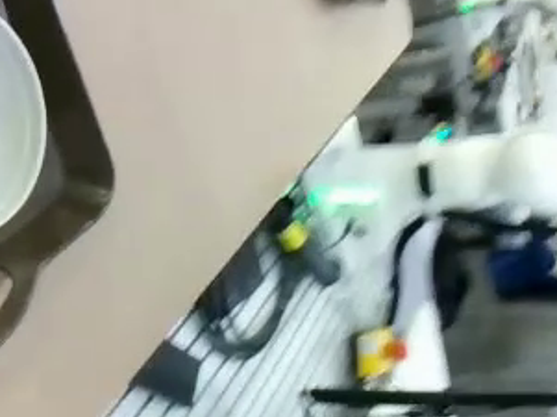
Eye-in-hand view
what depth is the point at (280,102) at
Close to 70.0 centimetres.
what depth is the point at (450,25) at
Close to 302.3 centimetres.
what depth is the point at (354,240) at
Close to 120.7 centimetres.
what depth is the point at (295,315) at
Close to 110.6 centimetres.
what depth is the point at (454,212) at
Close to 108.4 centimetres.
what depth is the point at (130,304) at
Close to 48.4 centimetres.
